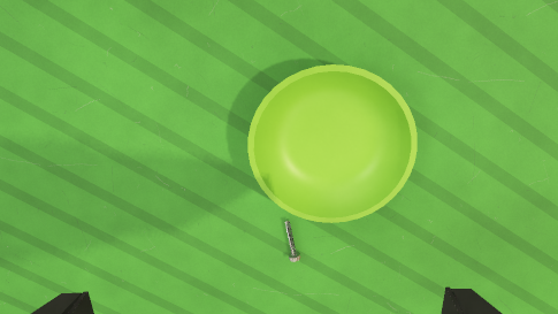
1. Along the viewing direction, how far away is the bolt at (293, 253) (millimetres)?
About 228 mm.
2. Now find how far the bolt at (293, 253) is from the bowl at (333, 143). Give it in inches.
About 3 in.
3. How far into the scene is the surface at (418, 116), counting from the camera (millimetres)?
About 195 mm.
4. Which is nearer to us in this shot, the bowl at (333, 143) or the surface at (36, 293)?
The bowl at (333, 143).
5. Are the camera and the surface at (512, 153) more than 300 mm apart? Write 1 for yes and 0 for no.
0
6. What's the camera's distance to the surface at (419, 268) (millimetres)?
About 232 mm.
